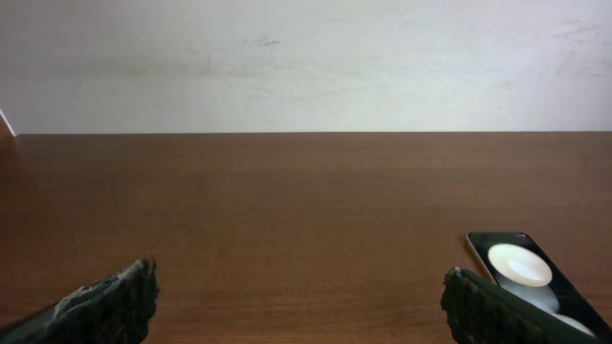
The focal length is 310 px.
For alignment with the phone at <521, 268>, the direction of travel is right.
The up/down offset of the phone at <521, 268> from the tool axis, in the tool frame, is 15.3 cm down.
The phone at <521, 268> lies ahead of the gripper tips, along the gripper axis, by 16.7 cm.
